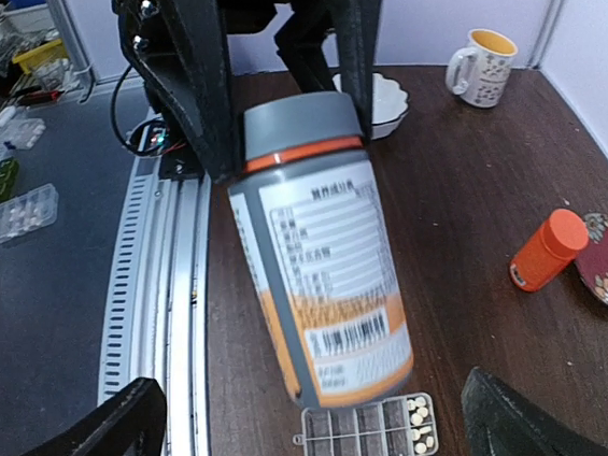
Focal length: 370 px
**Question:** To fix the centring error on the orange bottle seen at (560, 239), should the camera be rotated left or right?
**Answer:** right

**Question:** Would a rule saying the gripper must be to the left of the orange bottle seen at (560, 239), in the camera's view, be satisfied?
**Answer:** yes

